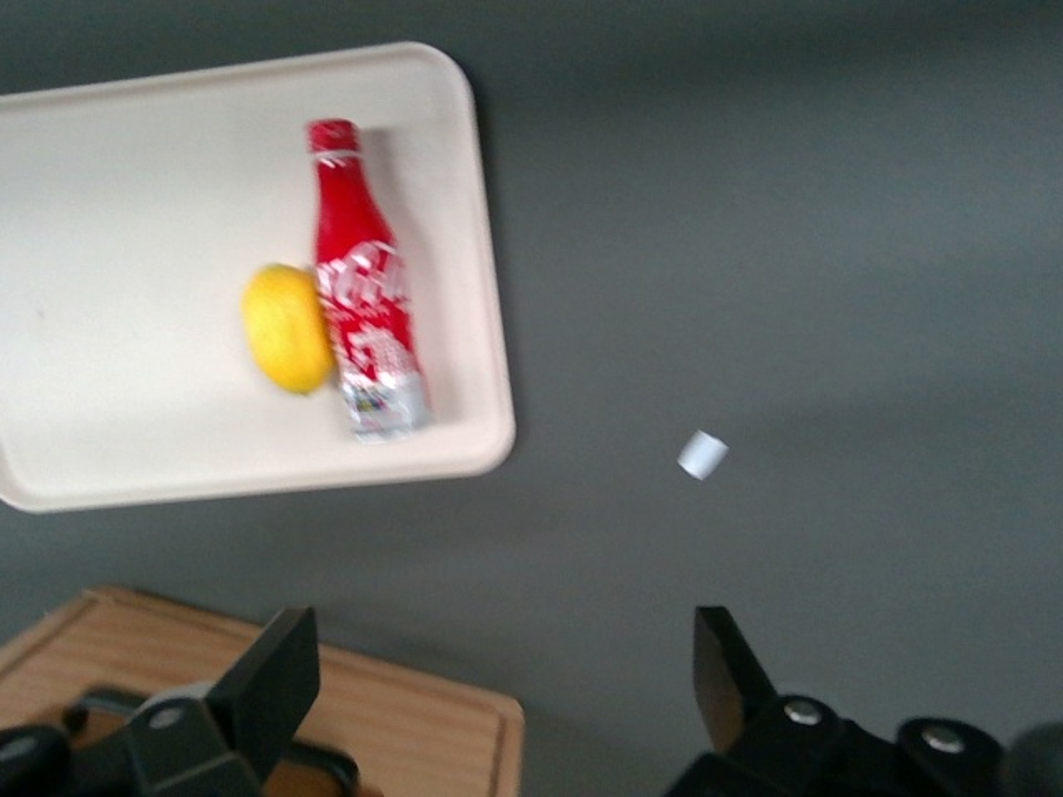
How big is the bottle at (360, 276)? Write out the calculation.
Actual span ~ 18.7 cm
Opposite edges: (333, 121), (388, 438)
Span in pixels = sqrt((388 - 333)**2 + (438 - 121)**2) = 322 px
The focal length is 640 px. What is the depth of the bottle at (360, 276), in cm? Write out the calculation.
Distance = focal length * actual span / span in pixels = 640 * 18.7 / 322 = 37.2 cm
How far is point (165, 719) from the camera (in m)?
0.095
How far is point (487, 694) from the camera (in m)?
0.492
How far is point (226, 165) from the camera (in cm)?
39.7
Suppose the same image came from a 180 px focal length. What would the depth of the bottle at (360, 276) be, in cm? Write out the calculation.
Distance = focal length * actual span / span in pixels = 180 * 18.7 / 322 = 10.5 cm
